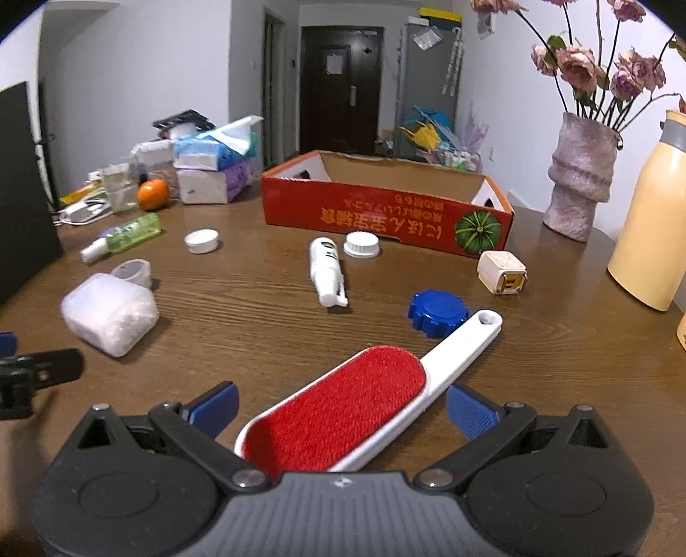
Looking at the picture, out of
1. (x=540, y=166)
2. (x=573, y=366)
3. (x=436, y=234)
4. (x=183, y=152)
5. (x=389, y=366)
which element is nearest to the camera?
(x=389, y=366)

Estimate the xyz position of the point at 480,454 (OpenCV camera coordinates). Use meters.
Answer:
(0.031, 0.034, 0.063)

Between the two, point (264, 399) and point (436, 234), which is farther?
point (436, 234)

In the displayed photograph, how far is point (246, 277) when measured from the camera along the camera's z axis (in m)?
0.320

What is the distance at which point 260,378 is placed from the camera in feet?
0.714

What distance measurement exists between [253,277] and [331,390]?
18.8 centimetres

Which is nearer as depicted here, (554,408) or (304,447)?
(304,447)

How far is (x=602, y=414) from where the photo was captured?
0.189 metres

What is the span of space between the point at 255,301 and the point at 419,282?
0.165m

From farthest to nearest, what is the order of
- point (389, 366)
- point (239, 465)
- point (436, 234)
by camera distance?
1. point (436, 234)
2. point (389, 366)
3. point (239, 465)

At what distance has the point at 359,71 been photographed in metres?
3.612

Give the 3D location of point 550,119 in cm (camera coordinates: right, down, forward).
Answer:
(81.7, -75.1, 89.5)

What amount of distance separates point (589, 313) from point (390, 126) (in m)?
4.636

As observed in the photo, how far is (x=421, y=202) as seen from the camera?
0.354 m

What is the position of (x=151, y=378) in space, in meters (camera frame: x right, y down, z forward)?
(-0.147, 0.053, 0.208)

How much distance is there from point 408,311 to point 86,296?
0.964ft

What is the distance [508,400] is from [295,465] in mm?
160

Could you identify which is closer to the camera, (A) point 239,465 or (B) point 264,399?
(A) point 239,465

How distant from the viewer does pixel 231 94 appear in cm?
218.7

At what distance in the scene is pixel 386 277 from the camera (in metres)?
0.331

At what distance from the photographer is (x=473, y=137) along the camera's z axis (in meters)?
1.909

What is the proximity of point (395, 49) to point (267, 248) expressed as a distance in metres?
4.700

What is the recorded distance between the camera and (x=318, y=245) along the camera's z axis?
1.052 feet
